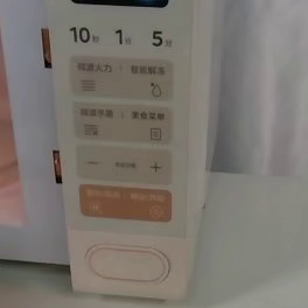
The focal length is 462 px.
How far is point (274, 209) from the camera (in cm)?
47.4
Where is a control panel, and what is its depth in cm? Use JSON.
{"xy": [128, 265], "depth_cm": 30.8}
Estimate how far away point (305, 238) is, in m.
0.425
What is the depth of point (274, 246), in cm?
41.1
